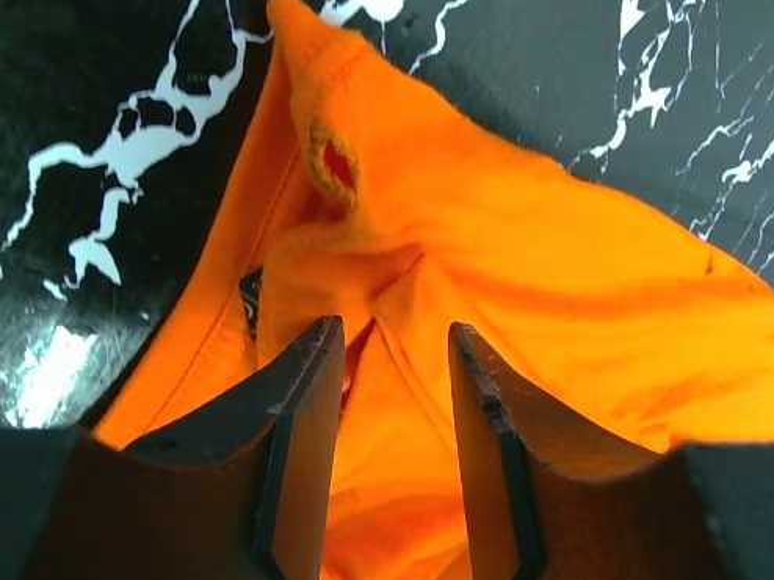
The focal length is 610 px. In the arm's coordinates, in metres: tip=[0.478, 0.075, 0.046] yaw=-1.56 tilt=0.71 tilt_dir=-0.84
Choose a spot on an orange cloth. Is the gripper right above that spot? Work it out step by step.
Orange cloth: pixel (386, 215)
Spot straight below the gripper: (362, 307)
Offset right in the picture ≈ 0.005 m
Offset up in the picture ≈ 0.025 m
Picture right, in the arm's axes = (cos(yaw), sin(yaw)) = (cos(-1.56), sin(-1.56)) = (0.011, -1.000)
Picture up, in the arm's axes = (-sin(yaw), cos(yaw)) = (1.000, 0.011)
Move = offset right * picture right + offset up * picture up = 0.005 * (0.011, -1.000) + 0.025 * (1.000, 0.011) = (0.025, -0.005) m
Goal = tip + move = (0.478, 0.075) + (0.025, -0.005) = (0.503, 0.070) m
Length of the move = sqrt(0.025^2 + (-0.005)^2) = 0.025 m
Lined up (within 0.02 m)? 0.025 >= 0.02, so no
